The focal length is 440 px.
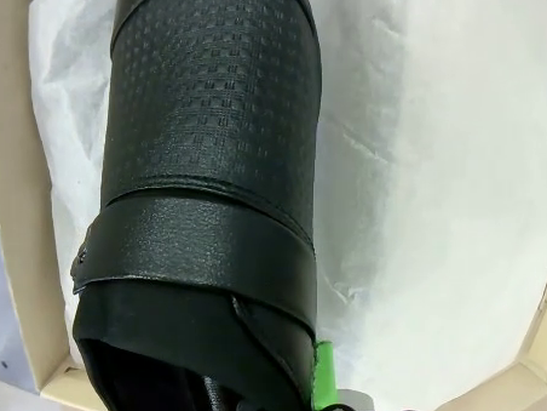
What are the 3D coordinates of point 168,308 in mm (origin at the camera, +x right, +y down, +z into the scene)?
(-20, 20, 82)

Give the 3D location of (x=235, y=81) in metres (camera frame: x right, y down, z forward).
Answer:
(-0.009, -0.030, 0.104)

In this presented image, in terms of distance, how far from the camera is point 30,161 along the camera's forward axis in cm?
21.2

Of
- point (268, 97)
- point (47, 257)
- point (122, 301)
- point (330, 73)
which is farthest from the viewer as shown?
point (47, 257)

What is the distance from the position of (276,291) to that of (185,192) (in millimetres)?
29

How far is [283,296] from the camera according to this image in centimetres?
9.4

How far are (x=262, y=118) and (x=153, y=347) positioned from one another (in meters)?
0.058

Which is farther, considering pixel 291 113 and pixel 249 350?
pixel 291 113

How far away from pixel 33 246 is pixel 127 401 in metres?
0.166

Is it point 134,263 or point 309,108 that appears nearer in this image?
point 134,263

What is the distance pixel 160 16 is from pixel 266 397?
97mm

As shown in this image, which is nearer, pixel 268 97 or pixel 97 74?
pixel 268 97

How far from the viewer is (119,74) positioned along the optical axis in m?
0.114

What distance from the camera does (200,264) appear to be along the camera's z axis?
0.281 ft

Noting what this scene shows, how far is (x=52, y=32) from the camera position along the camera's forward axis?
18.3cm

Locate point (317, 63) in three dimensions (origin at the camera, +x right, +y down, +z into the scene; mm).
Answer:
(13, -42, 126)

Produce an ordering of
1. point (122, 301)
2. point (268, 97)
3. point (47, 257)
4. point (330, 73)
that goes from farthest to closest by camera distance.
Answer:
point (47, 257)
point (330, 73)
point (268, 97)
point (122, 301)

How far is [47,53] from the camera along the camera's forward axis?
0.616 feet

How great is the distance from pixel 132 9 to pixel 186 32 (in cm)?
2.3

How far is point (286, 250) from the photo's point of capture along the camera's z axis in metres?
0.099

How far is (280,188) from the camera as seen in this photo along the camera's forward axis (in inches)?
4.10

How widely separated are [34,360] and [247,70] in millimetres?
229

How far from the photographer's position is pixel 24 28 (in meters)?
0.188
